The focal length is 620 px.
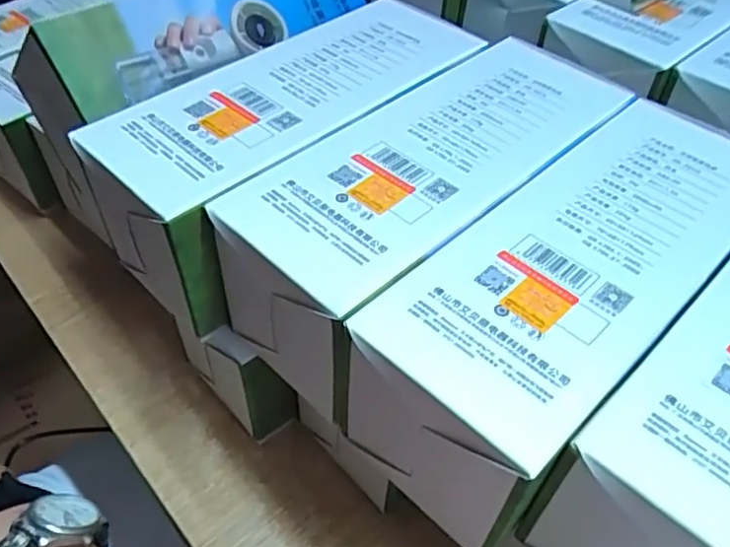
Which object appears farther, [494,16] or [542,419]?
[494,16]

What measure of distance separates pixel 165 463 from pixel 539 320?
0.670 feet

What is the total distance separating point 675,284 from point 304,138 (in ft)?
0.47

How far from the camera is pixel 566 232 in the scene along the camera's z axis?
21.5 cm

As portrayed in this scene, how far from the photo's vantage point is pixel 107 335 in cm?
35.1

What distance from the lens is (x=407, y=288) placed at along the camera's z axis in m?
0.19

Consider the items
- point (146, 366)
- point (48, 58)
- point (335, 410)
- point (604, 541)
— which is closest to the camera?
point (604, 541)

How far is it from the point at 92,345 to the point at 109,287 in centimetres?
4.1

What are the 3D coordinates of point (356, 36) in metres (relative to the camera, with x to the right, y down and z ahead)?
(-0.004, -0.113, 0.300)

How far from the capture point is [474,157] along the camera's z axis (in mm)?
240

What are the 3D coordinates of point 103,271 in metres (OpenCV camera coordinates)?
(-0.161, -0.001, 0.381)

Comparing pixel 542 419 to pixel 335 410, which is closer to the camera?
pixel 542 419

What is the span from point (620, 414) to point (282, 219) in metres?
0.12

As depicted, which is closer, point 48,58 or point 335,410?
point 335,410

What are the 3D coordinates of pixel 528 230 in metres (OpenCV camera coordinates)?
(0.055, -0.015, 0.212)

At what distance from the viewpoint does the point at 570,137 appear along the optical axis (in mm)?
251

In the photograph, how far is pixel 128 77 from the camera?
0.28 m

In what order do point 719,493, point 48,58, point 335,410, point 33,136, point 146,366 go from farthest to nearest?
1. point 33,136
2. point 146,366
3. point 48,58
4. point 335,410
5. point 719,493

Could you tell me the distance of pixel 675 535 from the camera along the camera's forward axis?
0.15m

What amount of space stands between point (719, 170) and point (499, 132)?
8.5cm

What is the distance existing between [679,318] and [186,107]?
19.7cm

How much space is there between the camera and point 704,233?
215mm

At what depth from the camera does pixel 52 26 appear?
0.872ft
